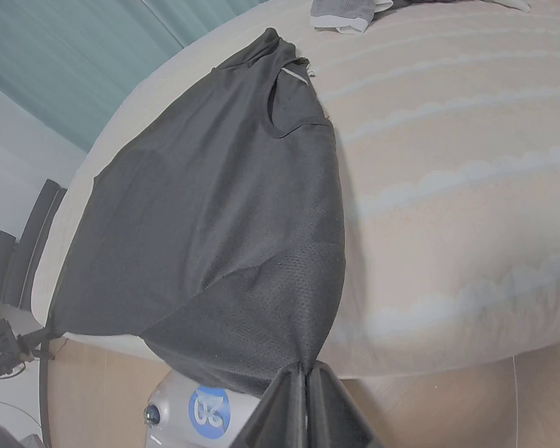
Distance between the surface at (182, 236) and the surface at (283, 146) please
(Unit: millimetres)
135 mm
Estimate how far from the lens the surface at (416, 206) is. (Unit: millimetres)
129 mm
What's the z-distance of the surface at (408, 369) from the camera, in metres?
0.111 m
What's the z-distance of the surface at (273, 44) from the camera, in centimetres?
33.5 cm
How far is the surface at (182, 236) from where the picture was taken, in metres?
0.224 m
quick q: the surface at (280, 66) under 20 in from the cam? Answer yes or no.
yes
